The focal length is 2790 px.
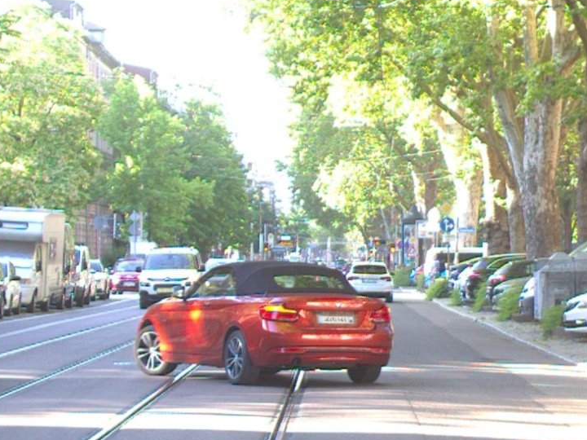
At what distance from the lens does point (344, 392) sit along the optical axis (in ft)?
98.9

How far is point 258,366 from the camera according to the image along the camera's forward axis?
105 ft

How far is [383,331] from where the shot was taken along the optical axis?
31439mm

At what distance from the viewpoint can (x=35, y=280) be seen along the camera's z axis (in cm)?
7386

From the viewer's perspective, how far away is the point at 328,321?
3123 centimetres

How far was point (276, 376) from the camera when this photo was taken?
104ft

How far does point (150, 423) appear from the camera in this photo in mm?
24560

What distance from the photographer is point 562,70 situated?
7730 cm
